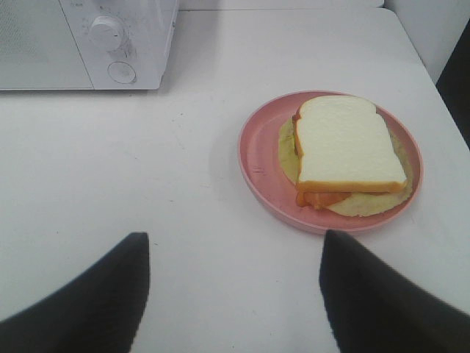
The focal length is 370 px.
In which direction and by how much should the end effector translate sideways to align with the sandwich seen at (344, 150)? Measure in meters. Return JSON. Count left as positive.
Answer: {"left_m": -0.124}
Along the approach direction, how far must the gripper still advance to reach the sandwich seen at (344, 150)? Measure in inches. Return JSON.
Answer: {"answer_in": 10.7}
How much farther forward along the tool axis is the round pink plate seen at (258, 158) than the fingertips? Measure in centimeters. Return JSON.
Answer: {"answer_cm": 32.3}
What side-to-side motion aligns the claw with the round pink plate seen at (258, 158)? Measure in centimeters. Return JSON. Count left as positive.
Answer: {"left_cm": -3.6}
